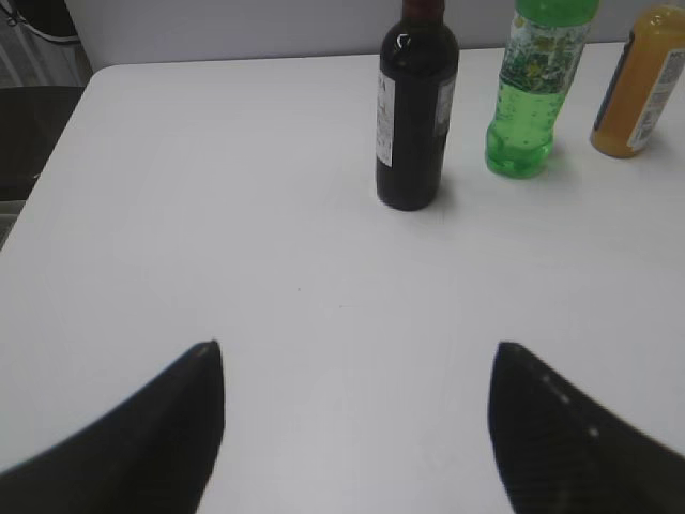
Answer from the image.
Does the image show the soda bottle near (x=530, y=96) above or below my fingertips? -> above
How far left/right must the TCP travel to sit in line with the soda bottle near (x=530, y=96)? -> 149 millimeters right
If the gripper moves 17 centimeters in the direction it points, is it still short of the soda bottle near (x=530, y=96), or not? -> yes
